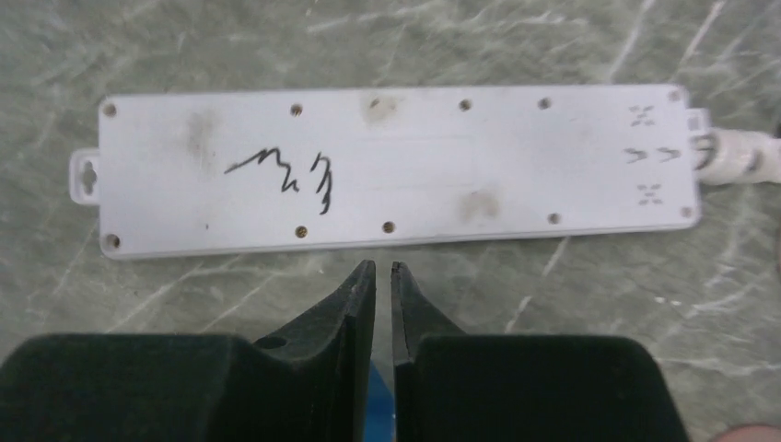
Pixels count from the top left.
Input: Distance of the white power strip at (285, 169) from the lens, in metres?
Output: Estimated at 0.191 metres.
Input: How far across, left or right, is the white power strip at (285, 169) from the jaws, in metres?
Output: Maybe 0.048 metres left.
